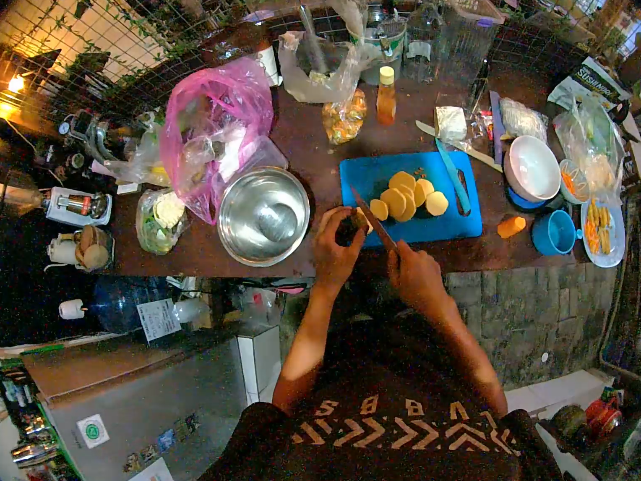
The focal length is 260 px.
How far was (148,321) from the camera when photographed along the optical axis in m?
0.832

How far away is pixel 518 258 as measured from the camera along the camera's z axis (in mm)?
435

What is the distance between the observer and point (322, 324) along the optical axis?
17.06 inches

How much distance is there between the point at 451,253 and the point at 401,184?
0.173 metres

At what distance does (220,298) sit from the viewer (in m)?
1.112

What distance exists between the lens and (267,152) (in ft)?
1.893

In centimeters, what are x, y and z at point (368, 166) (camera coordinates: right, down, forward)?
(10.1, -15.8, 52.7)

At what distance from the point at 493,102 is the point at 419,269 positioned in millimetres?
481

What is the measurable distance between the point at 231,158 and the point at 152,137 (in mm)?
272

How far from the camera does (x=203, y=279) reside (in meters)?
1.049

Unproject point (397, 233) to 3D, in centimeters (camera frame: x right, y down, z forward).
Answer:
(15.7, -1.5, 51.2)

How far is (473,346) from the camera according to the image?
0.392 m

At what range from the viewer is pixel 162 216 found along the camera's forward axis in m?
0.572

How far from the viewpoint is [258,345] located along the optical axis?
1166mm

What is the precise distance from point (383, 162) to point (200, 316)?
3.371 ft

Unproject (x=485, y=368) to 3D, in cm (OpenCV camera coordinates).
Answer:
(32.3, 24.6, 38.3)
